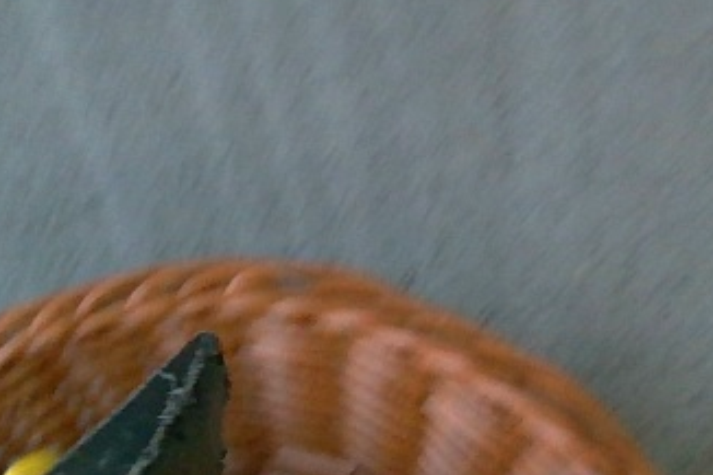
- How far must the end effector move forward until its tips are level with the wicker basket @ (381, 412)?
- 86 mm
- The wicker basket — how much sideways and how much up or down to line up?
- left: 15 mm; down: 97 mm
